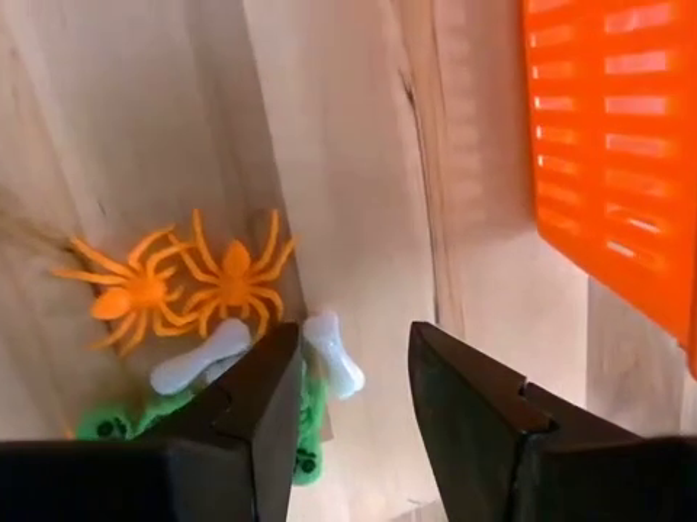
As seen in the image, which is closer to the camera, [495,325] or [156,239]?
[156,239]

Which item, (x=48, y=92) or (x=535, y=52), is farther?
(x=535, y=52)

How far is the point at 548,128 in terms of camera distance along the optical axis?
11.5 cm

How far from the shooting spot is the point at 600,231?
10.4 cm

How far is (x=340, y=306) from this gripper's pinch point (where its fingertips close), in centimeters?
1.3

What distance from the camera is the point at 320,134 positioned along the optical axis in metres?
0.106

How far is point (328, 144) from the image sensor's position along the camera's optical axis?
0.107 m

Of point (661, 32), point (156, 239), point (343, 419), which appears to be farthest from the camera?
point (343, 419)

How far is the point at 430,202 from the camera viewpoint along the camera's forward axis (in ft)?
0.395

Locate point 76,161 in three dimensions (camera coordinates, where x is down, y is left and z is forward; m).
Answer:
(-0.020, 0.055, 0.090)

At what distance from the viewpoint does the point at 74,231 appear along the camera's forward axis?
0.094 metres

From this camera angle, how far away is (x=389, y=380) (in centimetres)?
13.2

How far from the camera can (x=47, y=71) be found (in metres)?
0.085

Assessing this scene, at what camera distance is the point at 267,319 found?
0.113 metres

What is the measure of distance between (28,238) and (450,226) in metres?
0.097

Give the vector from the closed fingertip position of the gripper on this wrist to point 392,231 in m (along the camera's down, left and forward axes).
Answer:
(-0.026, -0.008, 0.009)

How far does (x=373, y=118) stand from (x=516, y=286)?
0.064 metres

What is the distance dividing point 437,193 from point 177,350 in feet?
0.243

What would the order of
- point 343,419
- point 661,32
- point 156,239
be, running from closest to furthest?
point 661,32 < point 156,239 < point 343,419

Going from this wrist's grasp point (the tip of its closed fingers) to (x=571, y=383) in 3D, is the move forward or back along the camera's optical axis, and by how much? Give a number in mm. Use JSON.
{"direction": "forward", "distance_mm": 47}

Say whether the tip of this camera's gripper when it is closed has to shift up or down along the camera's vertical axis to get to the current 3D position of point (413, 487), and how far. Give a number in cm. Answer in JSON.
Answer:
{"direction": "down", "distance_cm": 5.1}

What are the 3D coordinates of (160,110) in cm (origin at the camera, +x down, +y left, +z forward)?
(-3.1, 3.8, 9.3)

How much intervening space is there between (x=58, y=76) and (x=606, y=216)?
4.42 inches

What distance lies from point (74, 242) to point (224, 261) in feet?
0.102

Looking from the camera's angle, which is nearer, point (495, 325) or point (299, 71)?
point (299, 71)

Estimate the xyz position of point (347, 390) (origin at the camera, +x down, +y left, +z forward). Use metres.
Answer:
(0.034, 0.000, 0.124)

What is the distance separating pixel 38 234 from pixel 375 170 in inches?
2.93
